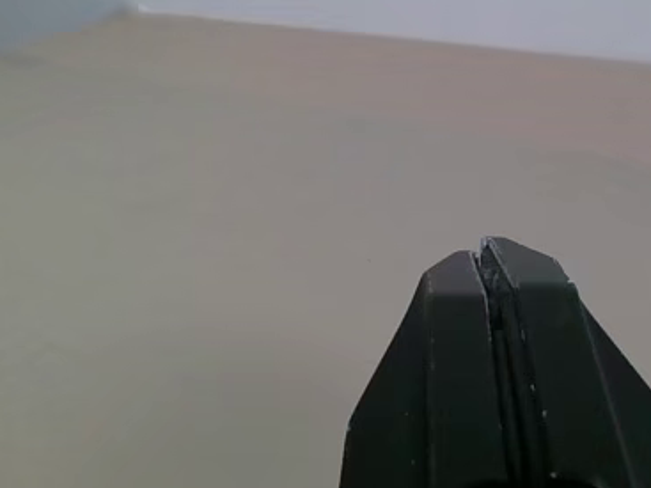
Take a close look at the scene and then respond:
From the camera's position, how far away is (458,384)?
0.065m

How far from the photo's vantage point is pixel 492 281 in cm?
7.9

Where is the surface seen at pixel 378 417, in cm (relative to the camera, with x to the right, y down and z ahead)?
(0.5, 1.6, 6.6)

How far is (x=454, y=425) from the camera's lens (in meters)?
0.062

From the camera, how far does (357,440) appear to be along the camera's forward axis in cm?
6.4

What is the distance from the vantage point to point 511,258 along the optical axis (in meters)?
0.082

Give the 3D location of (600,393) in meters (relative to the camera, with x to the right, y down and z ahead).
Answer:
(0.025, 0.014, 0.062)

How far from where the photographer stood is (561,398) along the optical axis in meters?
0.061

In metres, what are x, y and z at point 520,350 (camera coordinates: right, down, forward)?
(0.019, 0.010, 0.067)

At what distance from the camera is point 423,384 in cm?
6.8

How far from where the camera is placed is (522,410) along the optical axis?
6.2 centimetres

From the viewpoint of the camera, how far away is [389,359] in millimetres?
73
